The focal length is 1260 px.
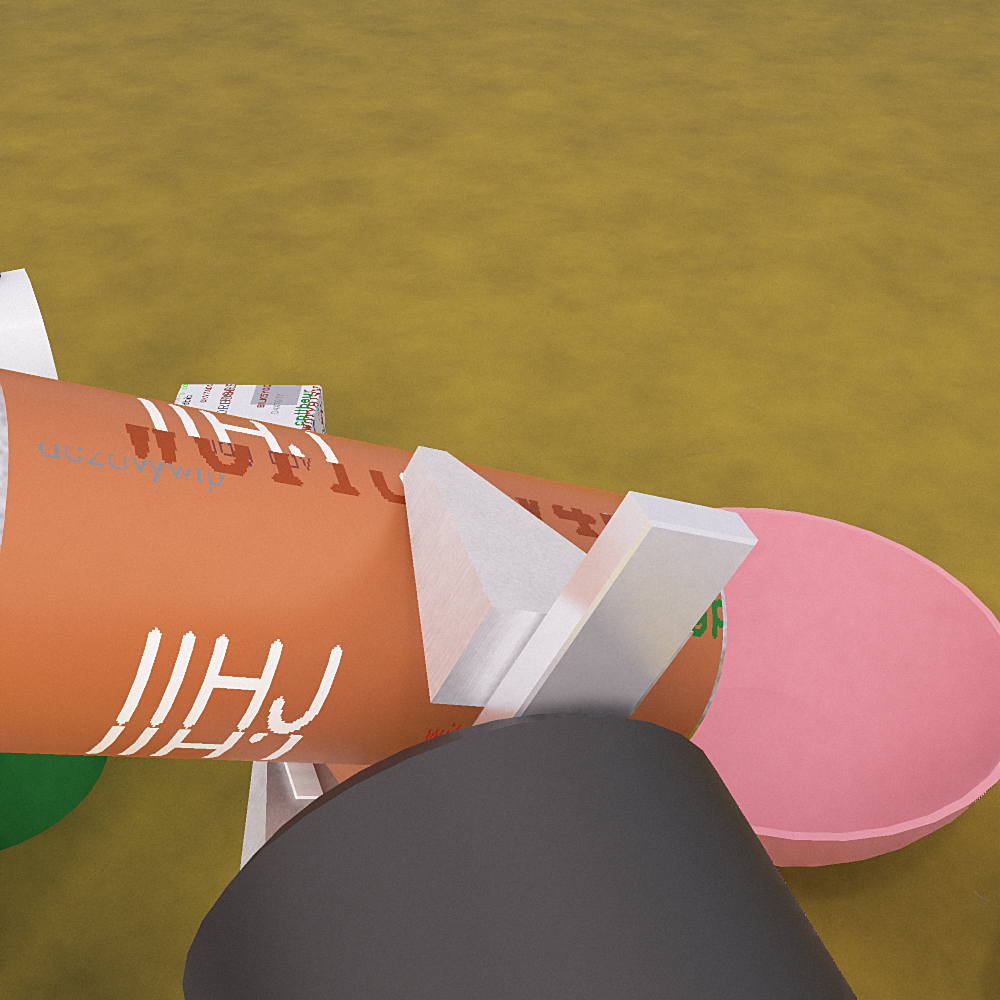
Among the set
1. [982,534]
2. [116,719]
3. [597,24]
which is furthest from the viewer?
[597,24]

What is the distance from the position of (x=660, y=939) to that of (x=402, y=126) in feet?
3.29

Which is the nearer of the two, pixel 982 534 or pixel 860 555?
pixel 860 555

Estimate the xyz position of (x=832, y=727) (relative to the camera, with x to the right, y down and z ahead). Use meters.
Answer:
(0.129, 0.088, 0.491)

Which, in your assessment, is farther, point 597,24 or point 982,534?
point 597,24

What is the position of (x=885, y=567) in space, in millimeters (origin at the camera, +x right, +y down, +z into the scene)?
(153, 27, 502)

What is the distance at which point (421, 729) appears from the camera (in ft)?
0.64

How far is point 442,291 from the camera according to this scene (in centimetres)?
80.8

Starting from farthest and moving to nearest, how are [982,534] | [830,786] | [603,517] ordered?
[982,534] > [830,786] > [603,517]

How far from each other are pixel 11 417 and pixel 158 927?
306 mm

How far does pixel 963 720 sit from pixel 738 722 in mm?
83

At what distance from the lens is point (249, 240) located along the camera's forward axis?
0.87 meters

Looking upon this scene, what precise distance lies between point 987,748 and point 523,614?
0.34m

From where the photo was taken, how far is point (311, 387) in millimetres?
559

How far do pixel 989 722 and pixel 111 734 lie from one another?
1.166 ft

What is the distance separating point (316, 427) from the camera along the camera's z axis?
54.7cm

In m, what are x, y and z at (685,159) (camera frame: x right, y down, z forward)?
(0.147, -0.269, 0.999)

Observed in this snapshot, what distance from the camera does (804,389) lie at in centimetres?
70.9

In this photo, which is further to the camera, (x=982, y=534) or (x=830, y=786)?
(x=982, y=534)

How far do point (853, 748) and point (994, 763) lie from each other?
0.235 feet

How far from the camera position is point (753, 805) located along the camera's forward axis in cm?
45.9

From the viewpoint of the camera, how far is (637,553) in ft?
0.46

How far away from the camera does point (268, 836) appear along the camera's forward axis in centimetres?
19.9
